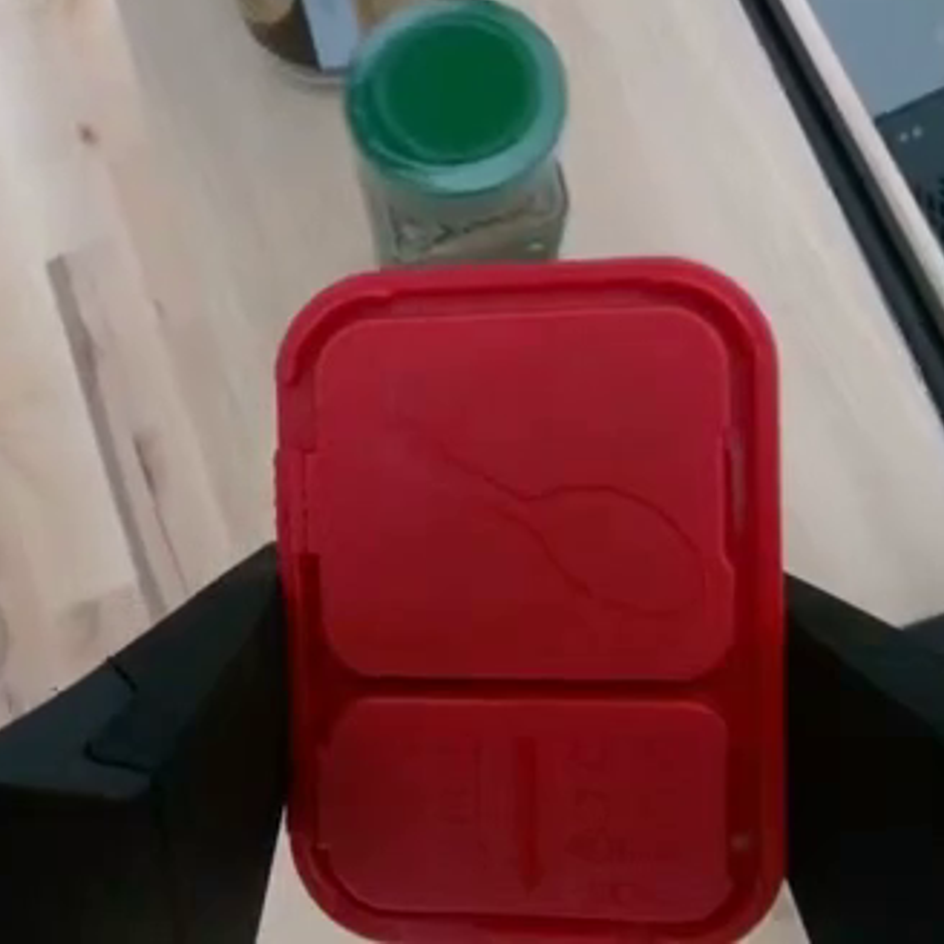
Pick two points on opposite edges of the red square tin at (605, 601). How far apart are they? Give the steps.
Actual size ≈ 4.7 cm
Endpoints: (284, 607), (785, 599)
Apparent size = √((785 - 284)² + (607 - 599)²) = 501 px
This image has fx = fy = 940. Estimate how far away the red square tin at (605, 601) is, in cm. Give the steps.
Distance from the camera = focal length × actual size / apparent size = 940 × 4.7 / 501 = 8.8 cm
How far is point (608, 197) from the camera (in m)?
0.292
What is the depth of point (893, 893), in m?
0.072
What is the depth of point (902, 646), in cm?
8.1
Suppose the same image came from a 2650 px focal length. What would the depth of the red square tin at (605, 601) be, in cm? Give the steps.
Distance from the camera = focal length × actual size / apparent size = 2650 × 4.7 / 501 = 24.9 cm
